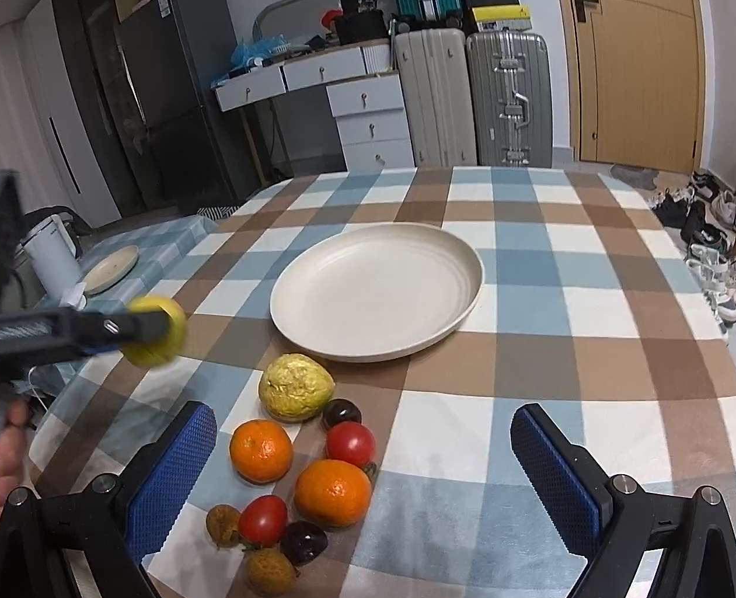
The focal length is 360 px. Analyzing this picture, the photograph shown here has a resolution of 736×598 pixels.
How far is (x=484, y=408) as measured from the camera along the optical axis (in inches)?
9.20

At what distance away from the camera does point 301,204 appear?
59.2 centimetres

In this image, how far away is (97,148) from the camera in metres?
2.127

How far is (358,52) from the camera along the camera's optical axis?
1491 millimetres

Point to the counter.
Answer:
(581, 326)

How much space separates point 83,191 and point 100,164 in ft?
1.493

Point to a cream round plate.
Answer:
[376, 291]

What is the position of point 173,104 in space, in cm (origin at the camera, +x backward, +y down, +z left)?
(-174.7, -121.8, 120.3)

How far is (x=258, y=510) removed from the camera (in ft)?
0.575

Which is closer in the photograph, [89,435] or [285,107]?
[89,435]

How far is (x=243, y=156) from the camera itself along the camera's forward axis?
6.901 feet

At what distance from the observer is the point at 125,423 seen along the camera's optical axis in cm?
27.3

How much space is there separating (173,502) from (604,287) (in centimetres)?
37.1

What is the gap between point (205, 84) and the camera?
1.694 metres

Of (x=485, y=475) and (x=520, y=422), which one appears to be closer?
(x=520, y=422)

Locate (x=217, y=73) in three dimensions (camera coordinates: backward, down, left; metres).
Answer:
(-1.750, -1.402, 0.917)

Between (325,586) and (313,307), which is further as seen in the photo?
(313,307)

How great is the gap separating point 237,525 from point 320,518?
54 mm

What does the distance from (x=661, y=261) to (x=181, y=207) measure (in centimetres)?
268.5
